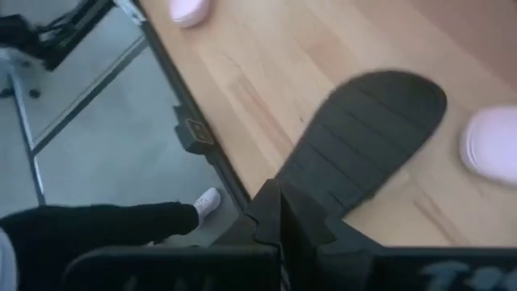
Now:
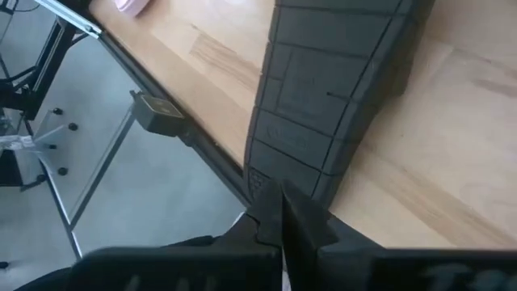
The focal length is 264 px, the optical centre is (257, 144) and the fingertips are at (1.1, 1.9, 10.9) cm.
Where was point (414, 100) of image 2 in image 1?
[375, 204]
